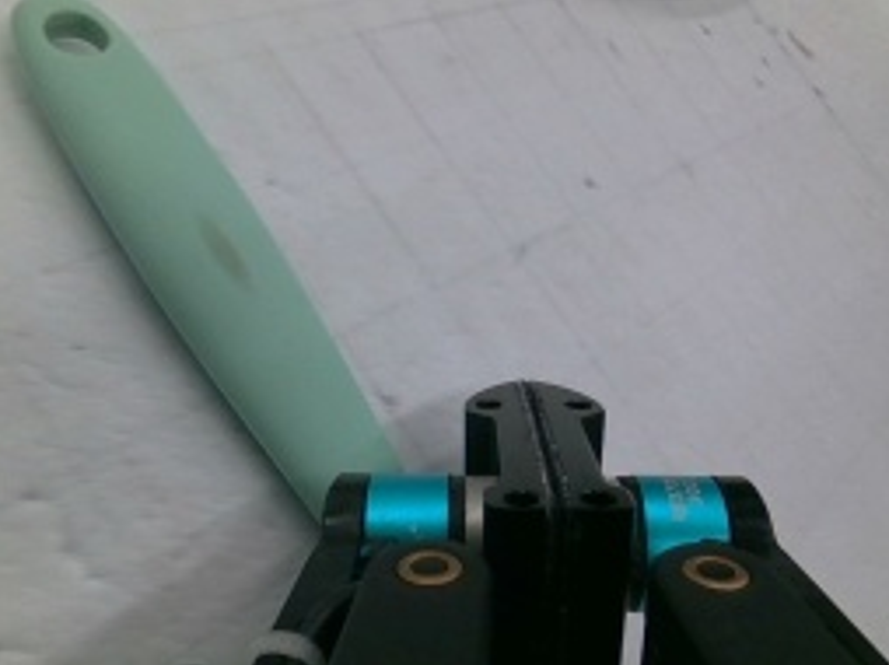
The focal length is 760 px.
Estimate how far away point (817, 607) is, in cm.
7.0
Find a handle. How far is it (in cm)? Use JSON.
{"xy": [215, 271], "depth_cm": 9.7}
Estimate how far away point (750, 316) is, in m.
0.157
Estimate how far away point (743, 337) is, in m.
0.154
